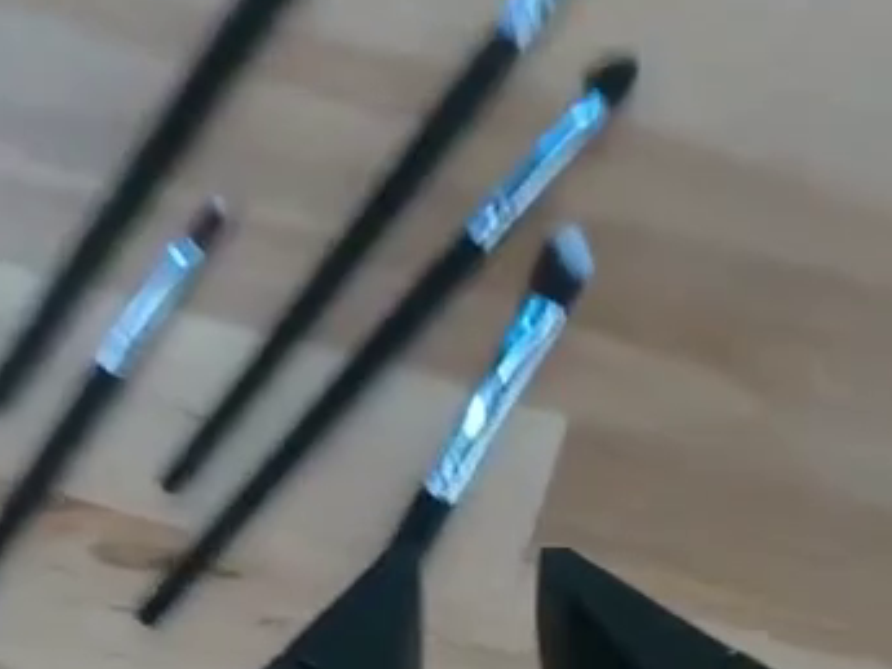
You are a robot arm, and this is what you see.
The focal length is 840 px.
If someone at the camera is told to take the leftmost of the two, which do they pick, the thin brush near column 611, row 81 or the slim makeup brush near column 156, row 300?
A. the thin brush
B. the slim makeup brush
B. the slim makeup brush
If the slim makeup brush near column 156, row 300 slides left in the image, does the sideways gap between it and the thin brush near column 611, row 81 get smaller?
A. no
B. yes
A. no
